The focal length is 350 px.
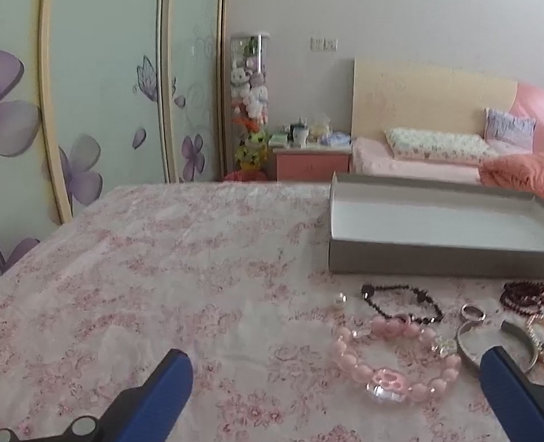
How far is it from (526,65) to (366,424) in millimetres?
2731

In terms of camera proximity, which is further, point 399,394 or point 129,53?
point 129,53

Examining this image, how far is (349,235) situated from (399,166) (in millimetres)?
1483

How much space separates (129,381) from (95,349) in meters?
0.049

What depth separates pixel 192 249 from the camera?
1.186 feet

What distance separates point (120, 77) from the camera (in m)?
1.145

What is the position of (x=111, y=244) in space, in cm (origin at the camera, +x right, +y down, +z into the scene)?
(-19.2, 2.4, 38.0)

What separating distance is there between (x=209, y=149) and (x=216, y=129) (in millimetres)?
190

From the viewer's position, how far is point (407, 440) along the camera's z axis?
149mm

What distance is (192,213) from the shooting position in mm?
451

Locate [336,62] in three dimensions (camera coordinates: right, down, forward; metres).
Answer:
(0.382, -1.060, 2.103)

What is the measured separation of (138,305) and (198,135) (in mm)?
1785

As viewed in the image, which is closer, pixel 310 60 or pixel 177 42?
pixel 177 42

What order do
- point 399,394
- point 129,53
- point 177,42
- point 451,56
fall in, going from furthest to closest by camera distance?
point 451,56 → point 177,42 → point 129,53 → point 399,394

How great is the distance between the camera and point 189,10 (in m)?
1.576

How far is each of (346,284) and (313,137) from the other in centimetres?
194.1

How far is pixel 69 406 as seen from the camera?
17.7 cm

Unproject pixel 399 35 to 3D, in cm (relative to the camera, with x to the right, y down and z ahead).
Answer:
(78.0, -125.9, 195.6)

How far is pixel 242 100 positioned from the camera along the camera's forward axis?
82.41 inches

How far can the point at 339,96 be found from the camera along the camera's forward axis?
7.172 ft

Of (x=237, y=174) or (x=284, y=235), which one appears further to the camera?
(x=237, y=174)

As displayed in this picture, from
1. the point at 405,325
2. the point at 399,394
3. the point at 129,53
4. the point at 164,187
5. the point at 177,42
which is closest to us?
the point at 399,394

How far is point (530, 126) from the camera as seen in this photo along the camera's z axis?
185.1 centimetres
